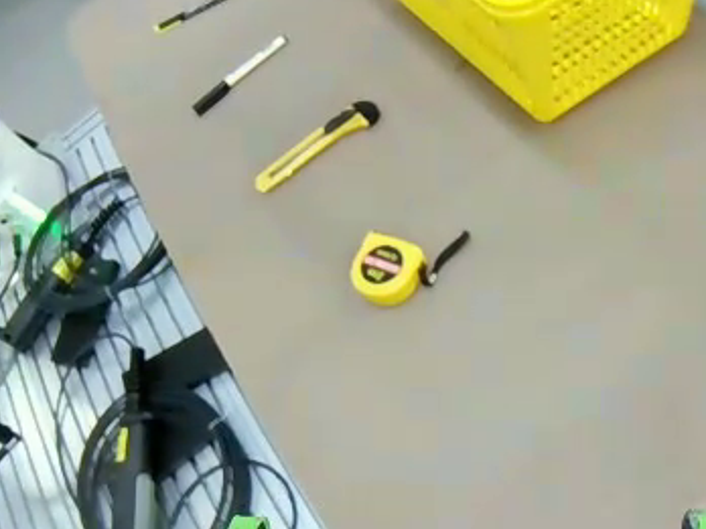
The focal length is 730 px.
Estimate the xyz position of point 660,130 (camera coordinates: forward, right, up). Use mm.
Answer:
(627, 278, 126)

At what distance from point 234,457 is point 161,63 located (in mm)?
504

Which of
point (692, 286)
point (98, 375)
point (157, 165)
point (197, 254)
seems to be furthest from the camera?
point (98, 375)

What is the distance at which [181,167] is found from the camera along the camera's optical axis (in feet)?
2.652

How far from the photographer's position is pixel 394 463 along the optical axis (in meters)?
0.565

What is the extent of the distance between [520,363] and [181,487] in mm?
423

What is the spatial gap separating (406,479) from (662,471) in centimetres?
19.6

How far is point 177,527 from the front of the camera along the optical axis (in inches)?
29.91

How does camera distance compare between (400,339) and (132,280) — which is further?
(132,280)

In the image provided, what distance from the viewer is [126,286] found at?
91.2 centimetres

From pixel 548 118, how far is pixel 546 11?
0.524ft

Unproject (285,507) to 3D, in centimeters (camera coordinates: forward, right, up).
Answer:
(73.2, -7.5, -24.9)

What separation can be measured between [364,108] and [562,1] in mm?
274

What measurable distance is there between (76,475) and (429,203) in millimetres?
544

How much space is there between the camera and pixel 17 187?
39.17 inches

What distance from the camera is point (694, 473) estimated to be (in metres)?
0.480

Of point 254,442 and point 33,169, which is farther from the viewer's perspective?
point 33,169

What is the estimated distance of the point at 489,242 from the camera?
630 millimetres

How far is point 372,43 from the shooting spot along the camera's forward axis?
0.802m

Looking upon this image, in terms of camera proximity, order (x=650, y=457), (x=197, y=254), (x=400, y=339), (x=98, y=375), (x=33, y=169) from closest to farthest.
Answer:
1. (x=650, y=457)
2. (x=400, y=339)
3. (x=197, y=254)
4. (x=98, y=375)
5. (x=33, y=169)

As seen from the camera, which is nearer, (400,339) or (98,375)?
(400,339)

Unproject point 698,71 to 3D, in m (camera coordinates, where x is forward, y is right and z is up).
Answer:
(0.644, 0.329, 0.193)

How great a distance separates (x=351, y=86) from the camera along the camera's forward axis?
0.778m
